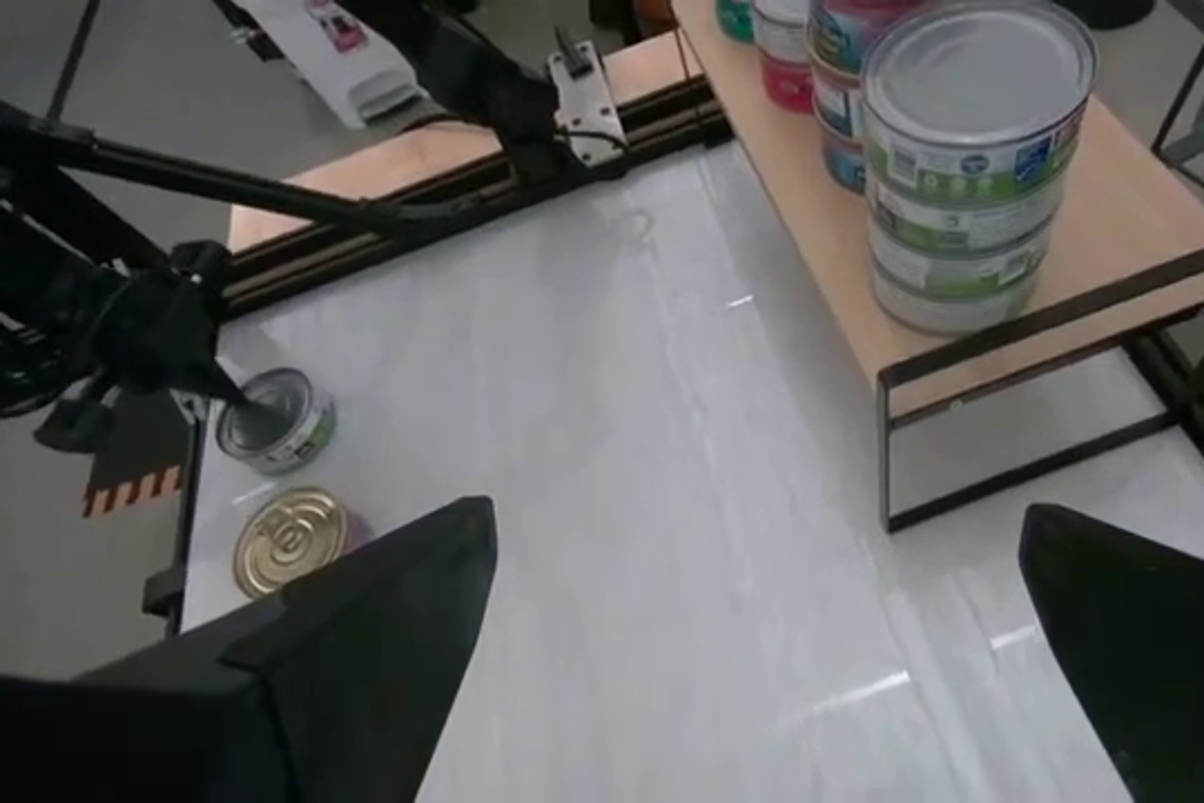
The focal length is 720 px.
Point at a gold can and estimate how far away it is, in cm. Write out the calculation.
Location: (297, 527)
Opposite edges: (234, 562), (342, 509)
Apparent span = √((342 − 234)² + (562 − 509)²) = 120 px
Physical span ≈ 8.5 cm
Distance = focal length × physical span ÷ apparent span = 720 × 8.5 ÷ 120 = 51.0 cm
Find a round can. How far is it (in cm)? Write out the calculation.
Location: (979, 70)
Opposite edges: (866, 102), (1084, 102)
Apparent span = 1084 − 866 = 218 px
Physical span ≈ 7.7 cm
Distance = focal length × physical span ÷ apparent span = 720 × 7.7 ÷ 218 = 25.4 cm
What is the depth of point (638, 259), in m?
0.63
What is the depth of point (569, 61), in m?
0.76
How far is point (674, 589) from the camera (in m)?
0.48
